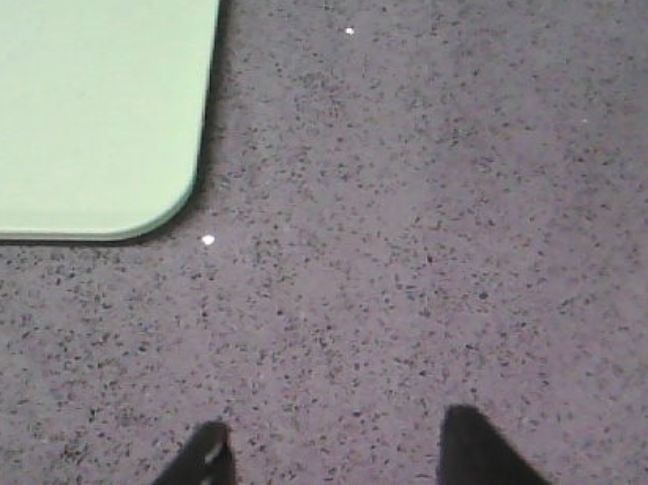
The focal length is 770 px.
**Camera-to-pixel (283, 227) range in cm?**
33.4 centimeters

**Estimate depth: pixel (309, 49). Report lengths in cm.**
39.6 centimeters

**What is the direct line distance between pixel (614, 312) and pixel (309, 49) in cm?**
19.6 centimeters

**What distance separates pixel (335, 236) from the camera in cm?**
33.1 centimeters

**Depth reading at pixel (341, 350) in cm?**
30.1 centimeters

